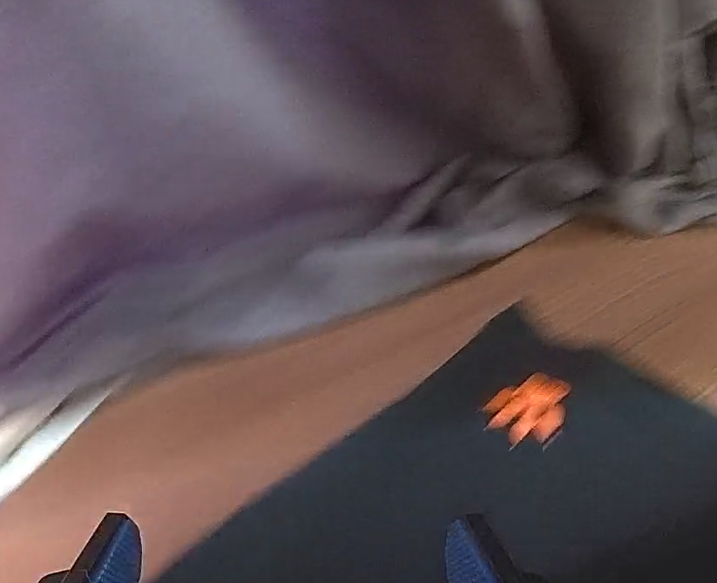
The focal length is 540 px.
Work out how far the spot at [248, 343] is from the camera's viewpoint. 33.3 cm, roughly.
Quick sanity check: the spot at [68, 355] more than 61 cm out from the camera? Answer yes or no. no
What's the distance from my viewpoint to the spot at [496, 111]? 37.7 cm or so.
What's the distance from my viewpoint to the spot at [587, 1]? It's 29.1 cm away.
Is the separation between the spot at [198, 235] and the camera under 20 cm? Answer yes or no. no
